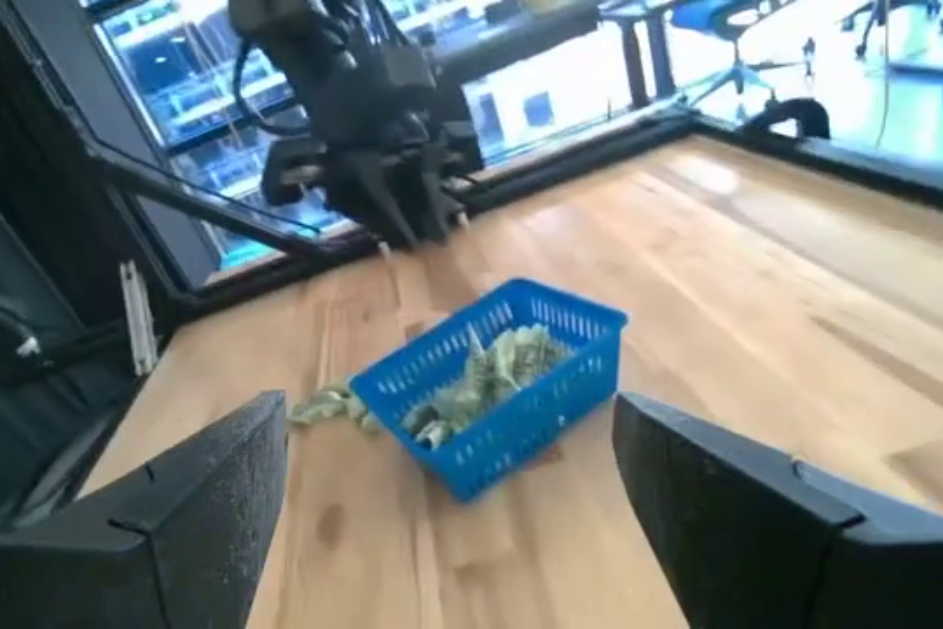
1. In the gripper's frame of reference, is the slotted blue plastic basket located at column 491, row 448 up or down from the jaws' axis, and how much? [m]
0.130 m down
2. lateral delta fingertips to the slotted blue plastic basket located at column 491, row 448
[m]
0.037 m to the right
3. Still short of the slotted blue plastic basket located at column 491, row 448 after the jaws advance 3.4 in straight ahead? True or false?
true
